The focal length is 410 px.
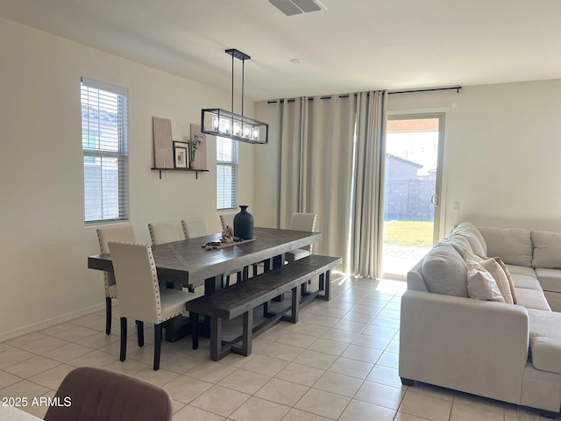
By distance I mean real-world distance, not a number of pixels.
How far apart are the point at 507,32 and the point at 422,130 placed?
234 cm

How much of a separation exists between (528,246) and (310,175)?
304 centimetres

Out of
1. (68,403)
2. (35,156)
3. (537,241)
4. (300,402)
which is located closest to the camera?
(68,403)

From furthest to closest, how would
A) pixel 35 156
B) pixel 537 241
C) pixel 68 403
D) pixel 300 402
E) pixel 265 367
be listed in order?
pixel 537 241
pixel 35 156
pixel 265 367
pixel 300 402
pixel 68 403

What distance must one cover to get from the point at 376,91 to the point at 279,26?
274cm

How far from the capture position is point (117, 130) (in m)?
4.46

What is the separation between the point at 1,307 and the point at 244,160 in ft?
13.0

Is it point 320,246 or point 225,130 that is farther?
point 320,246

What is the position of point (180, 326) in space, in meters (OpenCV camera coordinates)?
(-0.89, 1.03, 3.62)

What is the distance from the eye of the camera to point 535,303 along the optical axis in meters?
3.35

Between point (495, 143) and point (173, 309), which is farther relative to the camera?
point (495, 143)

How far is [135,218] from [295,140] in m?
2.80

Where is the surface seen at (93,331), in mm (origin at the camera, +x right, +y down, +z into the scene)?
(-1724, 1110, 3742)

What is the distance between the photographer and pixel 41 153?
3703 millimetres

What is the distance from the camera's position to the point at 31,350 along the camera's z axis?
3301mm

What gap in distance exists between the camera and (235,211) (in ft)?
21.2

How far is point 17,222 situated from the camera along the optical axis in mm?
3535

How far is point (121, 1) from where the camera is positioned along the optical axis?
9.69 ft

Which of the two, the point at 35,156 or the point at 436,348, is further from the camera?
the point at 35,156

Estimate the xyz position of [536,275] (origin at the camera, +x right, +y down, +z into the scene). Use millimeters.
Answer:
(2703, 691, 4297)

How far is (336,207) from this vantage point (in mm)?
6121

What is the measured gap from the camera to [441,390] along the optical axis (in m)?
2.77

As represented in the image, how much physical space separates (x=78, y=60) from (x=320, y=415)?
3.80 meters
